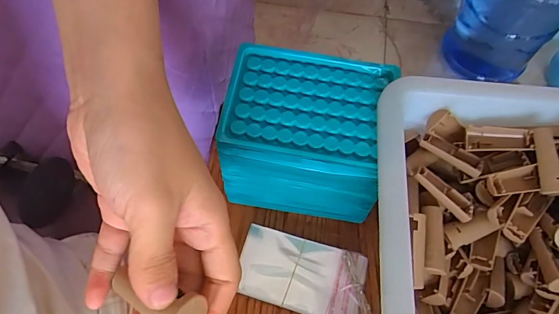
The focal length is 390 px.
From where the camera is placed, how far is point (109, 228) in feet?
0.664

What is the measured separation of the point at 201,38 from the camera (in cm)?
31.5

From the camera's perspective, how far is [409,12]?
3.963ft

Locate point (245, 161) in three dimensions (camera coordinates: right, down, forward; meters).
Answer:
(-0.026, 0.003, 0.292)

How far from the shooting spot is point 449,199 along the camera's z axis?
0.283 meters

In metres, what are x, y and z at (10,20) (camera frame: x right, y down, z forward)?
(-0.211, -0.107, 0.304)

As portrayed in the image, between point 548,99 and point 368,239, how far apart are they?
7.10 inches

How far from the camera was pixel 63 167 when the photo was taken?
0.464 meters

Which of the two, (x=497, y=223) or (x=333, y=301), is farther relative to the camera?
(x=333, y=301)

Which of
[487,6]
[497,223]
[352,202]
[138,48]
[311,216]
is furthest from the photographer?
[487,6]

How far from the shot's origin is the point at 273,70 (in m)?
0.307

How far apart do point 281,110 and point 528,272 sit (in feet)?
0.694

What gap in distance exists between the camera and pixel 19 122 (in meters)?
0.426

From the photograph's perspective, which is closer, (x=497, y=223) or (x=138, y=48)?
(x=138, y=48)

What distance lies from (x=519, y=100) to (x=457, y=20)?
88.1 centimetres

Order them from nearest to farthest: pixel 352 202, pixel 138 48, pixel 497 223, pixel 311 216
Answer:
pixel 138 48 < pixel 497 223 < pixel 352 202 < pixel 311 216

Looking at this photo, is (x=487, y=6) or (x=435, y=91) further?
(x=487, y=6)

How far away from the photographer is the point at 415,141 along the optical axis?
1.052 feet

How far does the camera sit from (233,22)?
0.384 metres

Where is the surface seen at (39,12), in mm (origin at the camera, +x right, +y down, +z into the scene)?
(-180, -109, 291)

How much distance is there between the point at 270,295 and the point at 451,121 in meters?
0.208

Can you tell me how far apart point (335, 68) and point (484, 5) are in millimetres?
890

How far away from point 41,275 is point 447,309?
1.049ft
